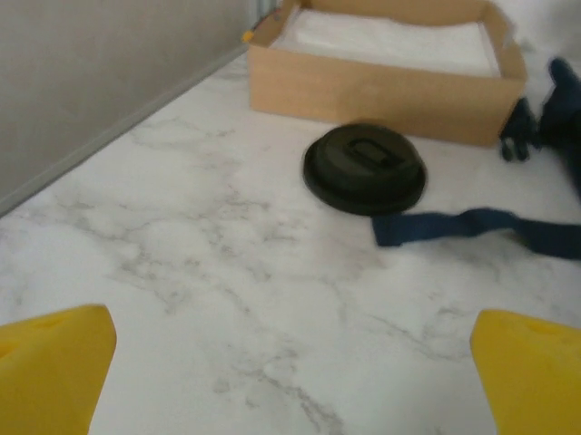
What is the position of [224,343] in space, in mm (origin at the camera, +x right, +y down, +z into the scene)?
(-31, 61, 169)

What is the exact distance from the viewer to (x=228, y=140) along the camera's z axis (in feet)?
0.945

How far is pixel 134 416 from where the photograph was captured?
14.7 cm

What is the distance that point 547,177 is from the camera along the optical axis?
0.878ft

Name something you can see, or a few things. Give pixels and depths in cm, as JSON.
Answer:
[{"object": "blue strap", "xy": [472, 227], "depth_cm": 21.0}]

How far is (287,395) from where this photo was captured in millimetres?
154

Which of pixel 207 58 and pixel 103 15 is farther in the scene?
pixel 207 58

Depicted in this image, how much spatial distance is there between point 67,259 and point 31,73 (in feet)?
0.573

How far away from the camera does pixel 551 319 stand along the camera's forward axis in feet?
0.603

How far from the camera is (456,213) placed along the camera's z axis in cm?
23.7

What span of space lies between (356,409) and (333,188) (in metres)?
0.130

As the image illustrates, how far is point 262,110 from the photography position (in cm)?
31.6

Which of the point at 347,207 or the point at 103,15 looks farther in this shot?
the point at 103,15

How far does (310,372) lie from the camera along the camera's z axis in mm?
161

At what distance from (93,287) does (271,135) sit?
0.174 meters

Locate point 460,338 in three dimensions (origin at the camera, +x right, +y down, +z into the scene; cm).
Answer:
(8.5, 6.1, 17.5)

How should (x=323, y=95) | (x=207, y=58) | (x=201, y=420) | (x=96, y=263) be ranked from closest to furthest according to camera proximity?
(x=201, y=420) < (x=96, y=263) < (x=323, y=95) < (x=207, y=58)

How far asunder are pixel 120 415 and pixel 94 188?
15.3 cm
